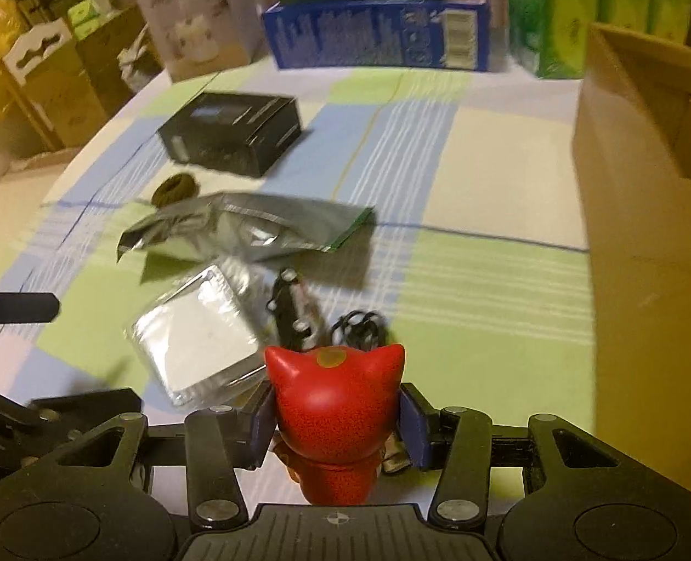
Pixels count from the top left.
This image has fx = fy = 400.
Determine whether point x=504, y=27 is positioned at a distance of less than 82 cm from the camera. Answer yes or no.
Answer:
Yes
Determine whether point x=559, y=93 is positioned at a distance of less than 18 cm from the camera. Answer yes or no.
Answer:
No
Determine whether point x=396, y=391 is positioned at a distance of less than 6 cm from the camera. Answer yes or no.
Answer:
No
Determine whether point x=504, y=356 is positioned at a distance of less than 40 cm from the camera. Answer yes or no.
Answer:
Yes
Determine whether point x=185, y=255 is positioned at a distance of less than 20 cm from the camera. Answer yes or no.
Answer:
No
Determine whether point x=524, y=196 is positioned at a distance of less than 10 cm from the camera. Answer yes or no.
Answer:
No
